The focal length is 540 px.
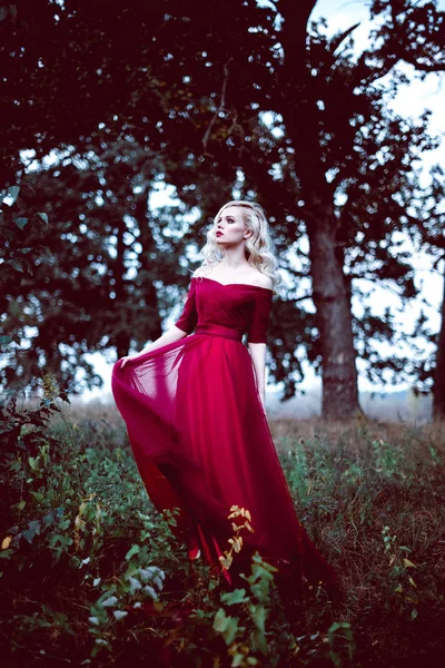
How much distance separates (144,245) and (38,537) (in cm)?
1277

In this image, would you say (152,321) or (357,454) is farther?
(152,321)

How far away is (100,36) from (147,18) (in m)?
0.70

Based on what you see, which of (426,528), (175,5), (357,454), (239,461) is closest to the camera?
(239,461)

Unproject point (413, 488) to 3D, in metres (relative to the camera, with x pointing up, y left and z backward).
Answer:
(-1.43, -1.77, -5.03)

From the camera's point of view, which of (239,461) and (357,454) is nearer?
(239,461)

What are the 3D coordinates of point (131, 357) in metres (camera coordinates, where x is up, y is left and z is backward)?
(-0.16, 0.61, -3.65)

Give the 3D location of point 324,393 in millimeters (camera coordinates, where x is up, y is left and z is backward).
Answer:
(-1043, -1785, -9523)

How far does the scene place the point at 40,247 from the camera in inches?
128

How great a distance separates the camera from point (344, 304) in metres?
9.50

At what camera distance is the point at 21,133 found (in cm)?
686

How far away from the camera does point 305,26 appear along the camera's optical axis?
8.23 m

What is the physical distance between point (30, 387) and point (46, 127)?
4.01m

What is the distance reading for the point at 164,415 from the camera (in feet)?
11.2

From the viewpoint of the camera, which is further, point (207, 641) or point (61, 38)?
point (61, 38)

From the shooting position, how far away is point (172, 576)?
3168 millimetres

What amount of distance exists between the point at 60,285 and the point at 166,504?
12.0 meters

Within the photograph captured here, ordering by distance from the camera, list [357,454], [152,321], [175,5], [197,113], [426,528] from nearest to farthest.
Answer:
[426,528]
[357,454]
[175,5]
[197,113]
[152,321]

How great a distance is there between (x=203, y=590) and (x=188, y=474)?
2.04ft

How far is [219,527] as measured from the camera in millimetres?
3182

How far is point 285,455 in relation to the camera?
20.9 feet

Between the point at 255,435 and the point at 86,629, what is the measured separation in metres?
1.46

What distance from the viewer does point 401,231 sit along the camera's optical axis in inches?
387
